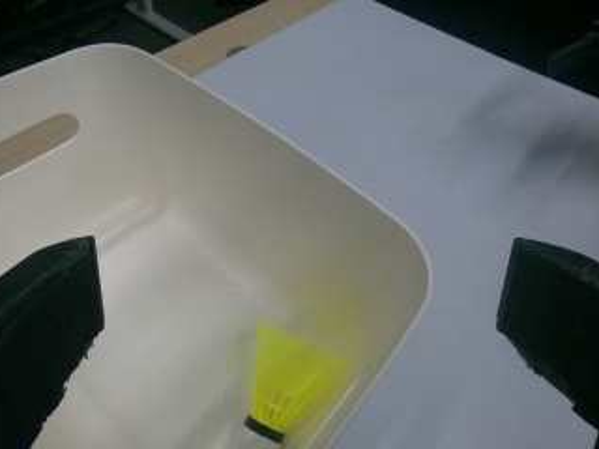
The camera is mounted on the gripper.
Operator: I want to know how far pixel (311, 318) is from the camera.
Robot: 30.4 cm
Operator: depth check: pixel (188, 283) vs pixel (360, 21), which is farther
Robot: Pixel (360, 21)
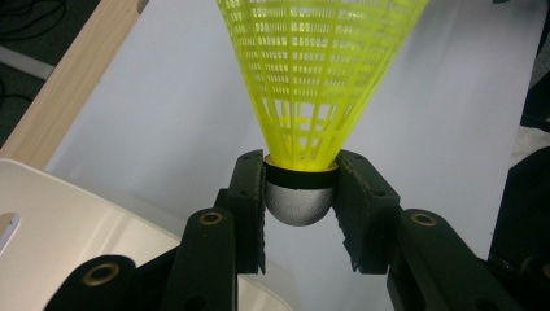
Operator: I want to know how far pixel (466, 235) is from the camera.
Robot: 28.9 cm
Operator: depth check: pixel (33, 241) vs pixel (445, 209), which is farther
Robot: Pixel (445, 209)
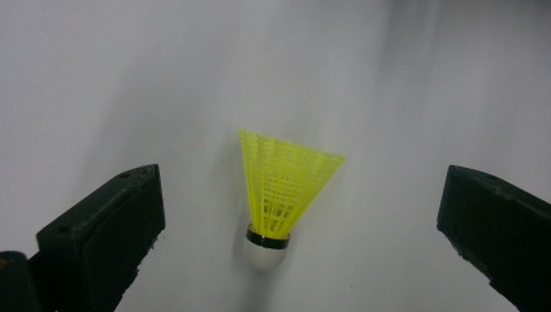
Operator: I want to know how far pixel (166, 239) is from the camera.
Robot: 19.0 cm
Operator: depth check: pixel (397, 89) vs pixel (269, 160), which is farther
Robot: Pixel (397, 89)
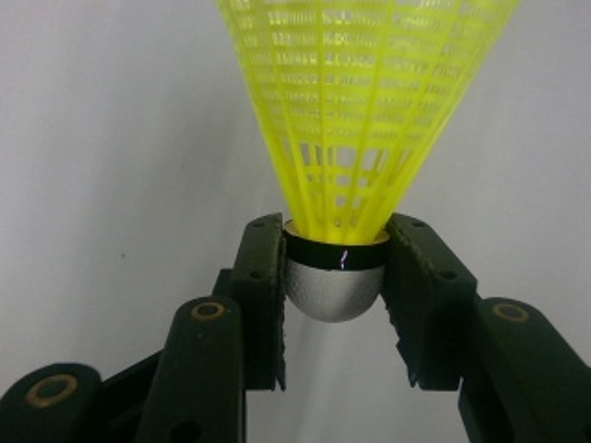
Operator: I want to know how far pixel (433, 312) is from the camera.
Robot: 7.0 cm
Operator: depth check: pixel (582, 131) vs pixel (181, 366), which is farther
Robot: Pixel (582, 131)
